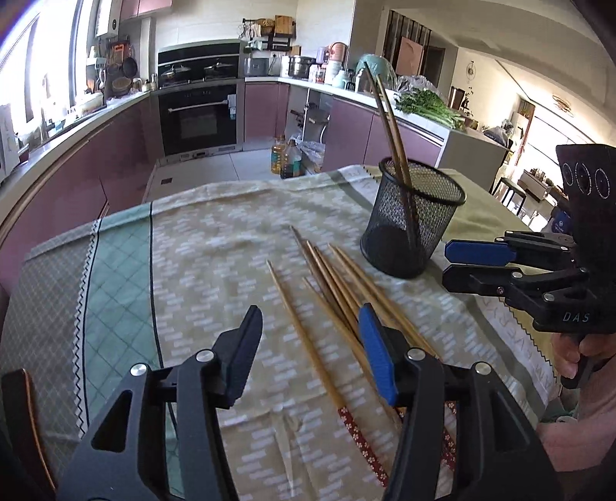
(1) Q: distance between the patterned tablecloth at (216, 239) and the point at (273, 347)? I need it in centimeters. Tell me briefly.
Solution: 13.4 cm or so.
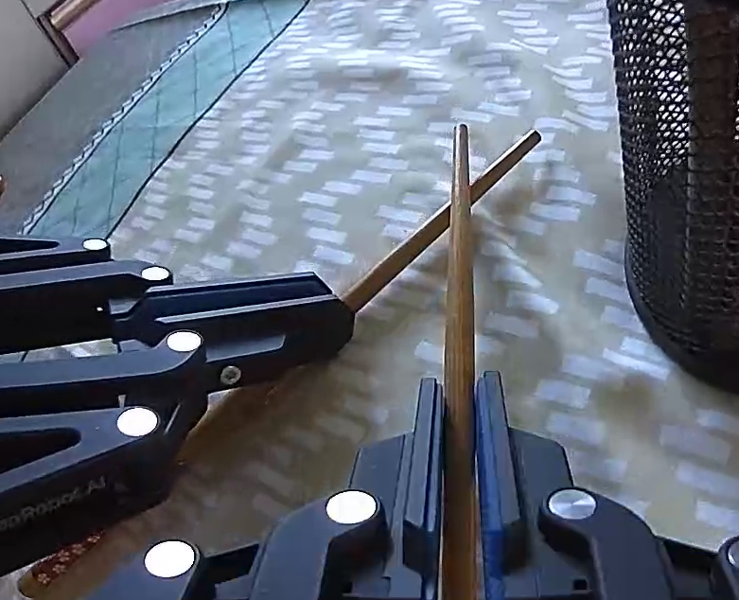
(2) Q: distance between the point at (272, 227) and the point at (1, 492)? I need it in centimeters. Tell me briefly.
Solution: 14.2 cm or so.
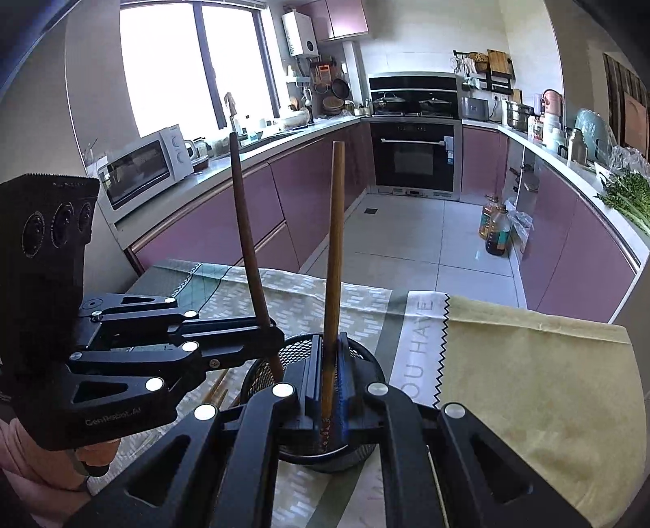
(3) Q: distance between the point at (487, 195) and the microwave at (142, 169)? I need it in centimeters. Tell me briefly.
Solution: 246.0 cm or so.
